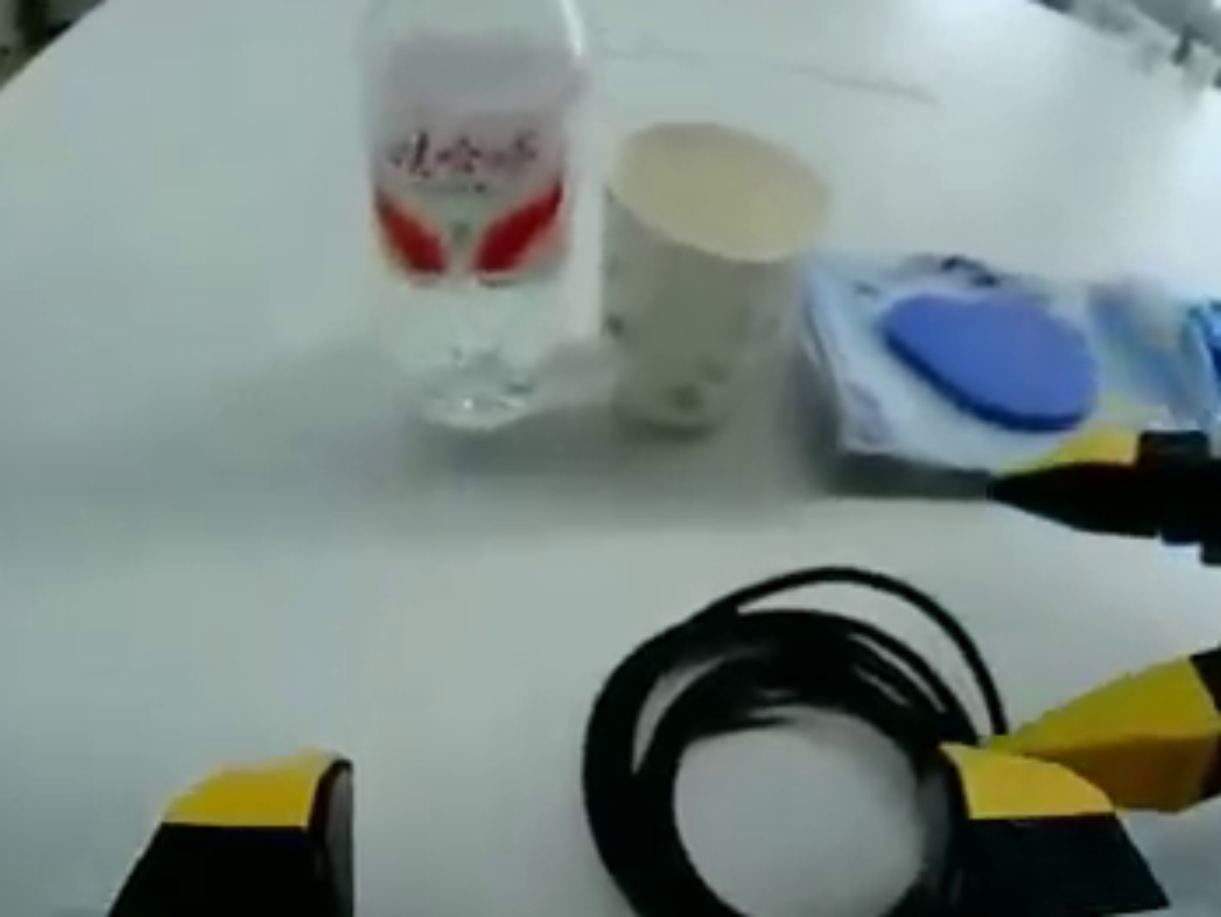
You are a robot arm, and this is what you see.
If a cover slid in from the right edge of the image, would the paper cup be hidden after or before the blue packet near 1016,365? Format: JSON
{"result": "after"}
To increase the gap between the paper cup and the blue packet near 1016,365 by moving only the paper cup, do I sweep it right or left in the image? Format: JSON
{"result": "left"}
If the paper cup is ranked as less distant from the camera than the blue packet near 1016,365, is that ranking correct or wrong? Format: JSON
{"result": "correct"}
